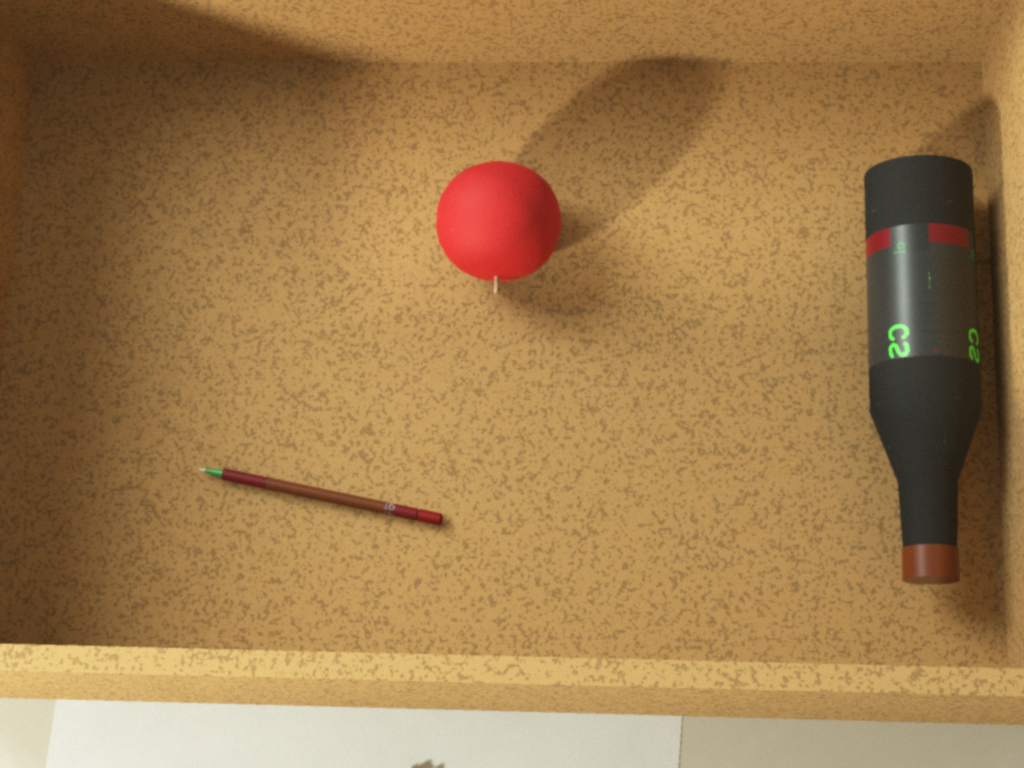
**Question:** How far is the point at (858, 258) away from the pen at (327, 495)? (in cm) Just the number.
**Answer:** 33

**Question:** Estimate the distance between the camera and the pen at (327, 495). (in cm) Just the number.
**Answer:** 97

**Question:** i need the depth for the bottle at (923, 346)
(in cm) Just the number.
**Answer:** 92

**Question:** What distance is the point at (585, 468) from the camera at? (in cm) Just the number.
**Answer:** 97

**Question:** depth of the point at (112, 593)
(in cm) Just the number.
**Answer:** 97

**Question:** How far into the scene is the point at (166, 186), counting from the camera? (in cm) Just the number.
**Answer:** 104

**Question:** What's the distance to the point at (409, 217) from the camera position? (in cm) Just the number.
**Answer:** 102

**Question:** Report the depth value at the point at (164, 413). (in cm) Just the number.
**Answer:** 100

